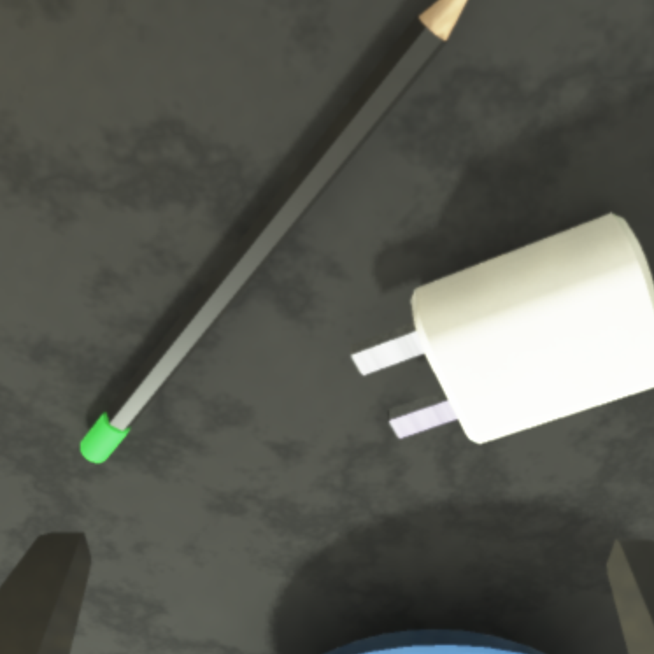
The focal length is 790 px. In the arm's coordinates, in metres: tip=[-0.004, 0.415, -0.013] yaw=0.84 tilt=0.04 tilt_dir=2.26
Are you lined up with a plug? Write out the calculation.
Plug: at (532, 334)
Going straight down, the gripper lands at: (343, 334)
Error right in the image ≈ 0.038 m
Error up in the image ≈ 0.016 m
Image right, in the arm's axes = (cos(yaw), sin(yaw)) = (cos(0.84), sin(0.84)) = (0.667, 0.745)
Image up, in the arm's axes = (-sin(yaw), cos(yaw)) = (-0.745, 0.667)
Move = error right * image right + error up * image up = 0.038 * (0.667, 0.745) + 0.016 * (-0.745, 0.667) = (0.013, 0.039) m
Goal = tip + move = (-0.004, 0.415) + (0.013, 0.039) = (0.009, 0.454) m
Distance to move = sqrt(0.013^2 + 0.039^2) = 0.041 m
Lined up (within 0.02 m)? 0.041 >= 0.02, so no
